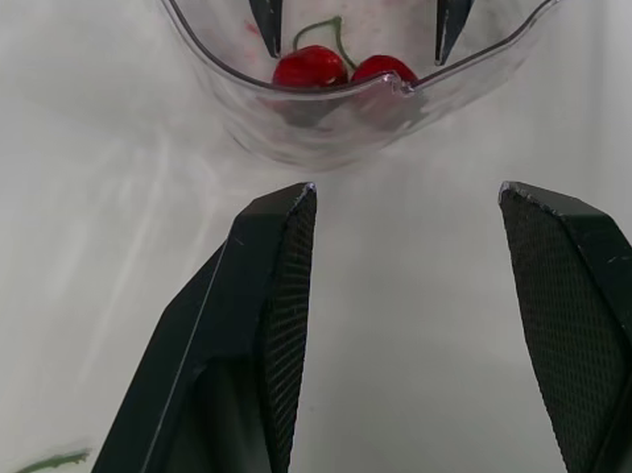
In camera coordinates, the cherry near (312, 67) has a depth of 22cm.
The true length of the cherry near (312, 67), not its pixel size, is 3cm.
In this image, the depth of the stem near (335, 21) is roughly 25cm.
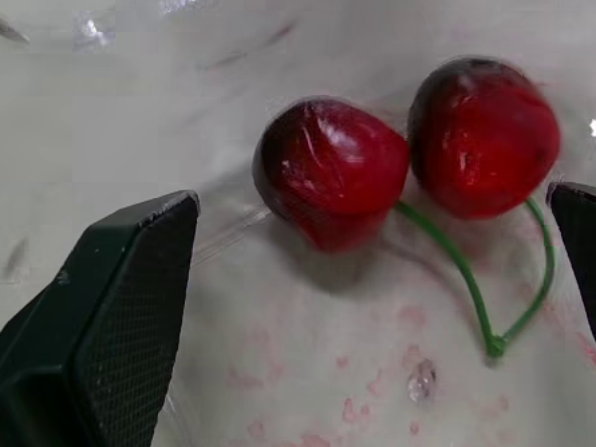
In camera coordinates, the cherry near (482, 130) has a depth of 10cm.
